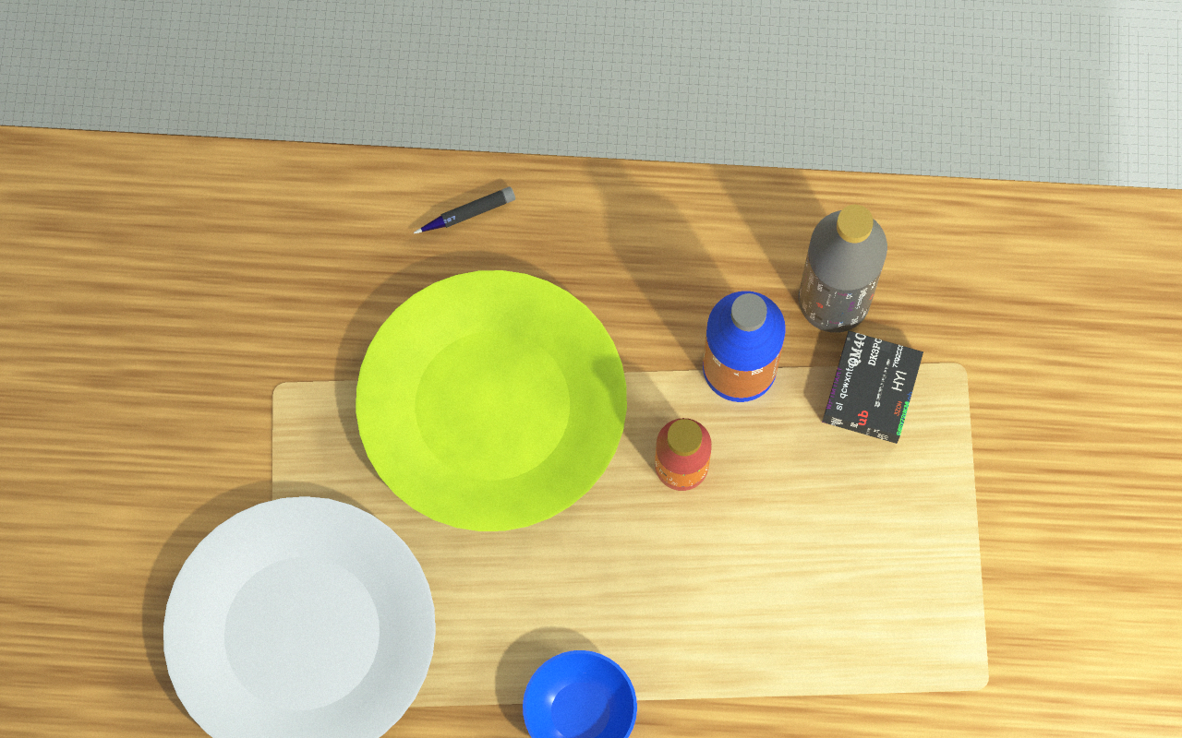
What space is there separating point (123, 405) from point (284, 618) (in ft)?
0.827

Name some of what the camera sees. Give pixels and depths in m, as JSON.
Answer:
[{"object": "bottle", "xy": [842, 269], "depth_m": 2.193}, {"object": "plate", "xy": [491, 400], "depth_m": 2.326}]

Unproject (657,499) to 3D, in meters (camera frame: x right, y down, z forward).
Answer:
(0.060, 0.118, 2.303)

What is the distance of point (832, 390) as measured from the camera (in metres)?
2.300

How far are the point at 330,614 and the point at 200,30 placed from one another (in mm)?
1319

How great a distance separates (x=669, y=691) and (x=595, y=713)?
0.069 metres

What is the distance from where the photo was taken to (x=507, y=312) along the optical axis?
2.343m

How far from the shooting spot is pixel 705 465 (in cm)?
224.9

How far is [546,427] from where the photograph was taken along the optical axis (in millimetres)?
2319

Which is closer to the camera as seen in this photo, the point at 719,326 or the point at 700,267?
the point at 719,326

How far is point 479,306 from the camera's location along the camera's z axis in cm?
234.3

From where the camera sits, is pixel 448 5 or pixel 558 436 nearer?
pixel 558 436

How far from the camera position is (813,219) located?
237.7cm

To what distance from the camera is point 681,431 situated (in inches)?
87.13

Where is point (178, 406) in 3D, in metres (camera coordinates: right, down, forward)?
(-0.377, 0.034, 2.333)

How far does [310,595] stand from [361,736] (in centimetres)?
13.8

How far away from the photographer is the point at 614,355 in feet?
7.598
